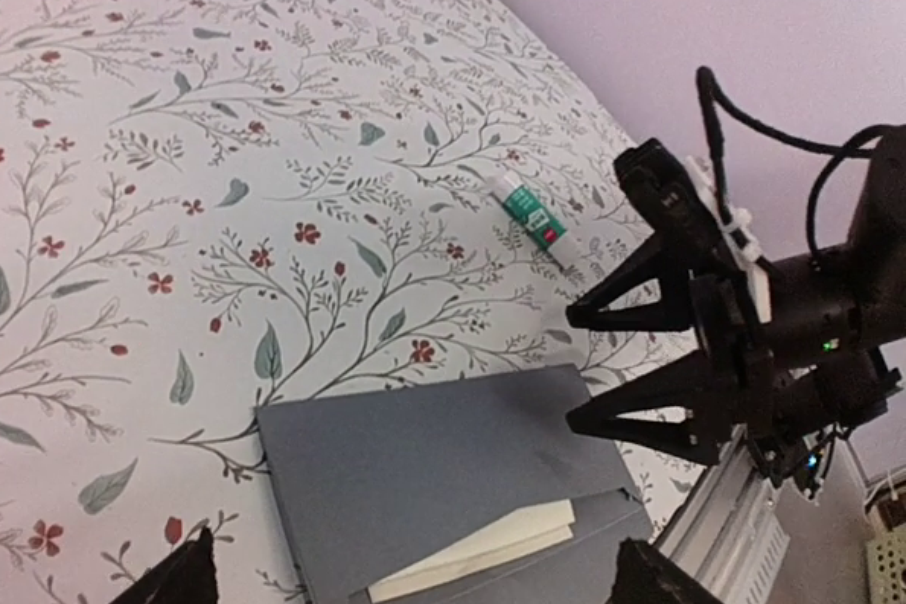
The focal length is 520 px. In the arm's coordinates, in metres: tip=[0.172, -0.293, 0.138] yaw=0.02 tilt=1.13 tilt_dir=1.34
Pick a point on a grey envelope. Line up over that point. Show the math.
Grey envelope: pixel (386, 476)
Where the gripper would land: (271, 599)
Gap right in the image ≈ 0.049 m
Gap up in the image ≈ 0.064 m
Image right, in the arm's axes = (cos(yaw), sin(yaw)) = (cos(0.02), sin(0.02)) = (1.000, 0.020)
Image up, in the arm's axes = (-sin(yaw), cos(yaw)) = (-0.020, 1.000)
Move = gap right × image right + gap up × image up = 0.049 × (1.000, 0.020) + 0.064 × (-0.020, 1.000) = (0.048, 0.065) m
Goal = tip + move = (0.172, -0.293) + (0.048, 0.065) = (0.220, -0.228) m
Distance to move = √(0.048² + 0.065²) = 0.081 m
Lined up to begin with (within 0.02 m)? 0.081 ≥ 0.02, so no
